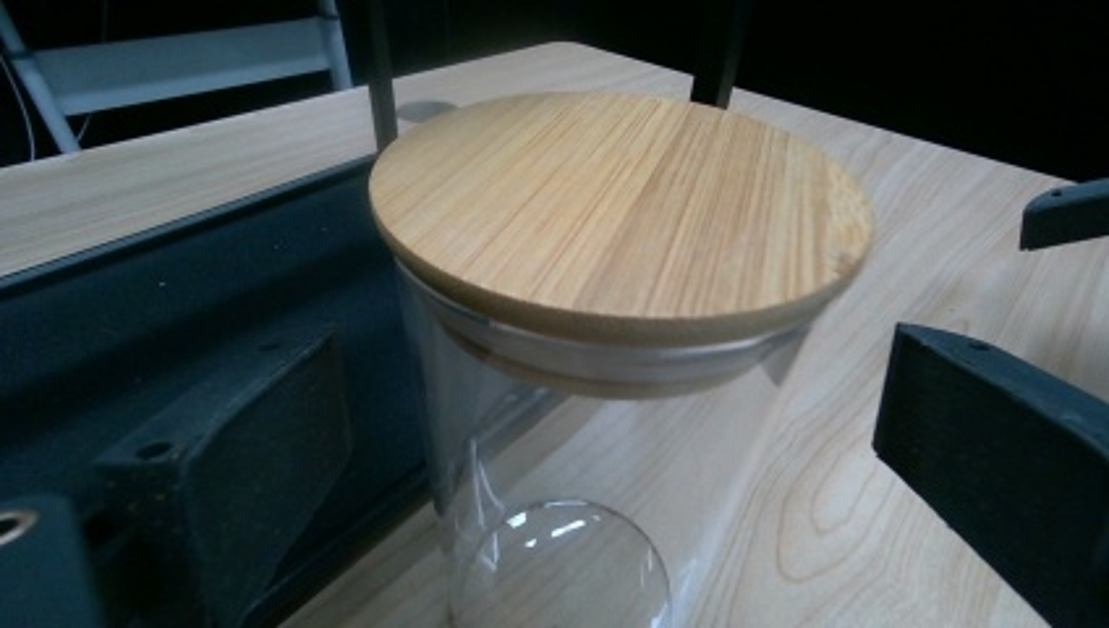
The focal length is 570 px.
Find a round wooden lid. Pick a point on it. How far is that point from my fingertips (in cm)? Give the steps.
Where the fingertips would meet: at (606, 346), depth ≈ 11.2 cm
Round wooden lid: at (621, 218), depth ≈ 7.0 cm
Ahead = object depth - fingertip depth = 7.0 - 11.2 = -4.2 cm
Right of the fingertips ≈ -0.2 cm
Down from the fingertips ≈ -1.8 cm
Total distance = √(ahead² + right² + down²) = √((-4.2)² + (-0.2)² + (-1.8)²) = 4.6 cm
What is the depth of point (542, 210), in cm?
7.0
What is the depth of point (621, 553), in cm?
9.0
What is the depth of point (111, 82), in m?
1.422
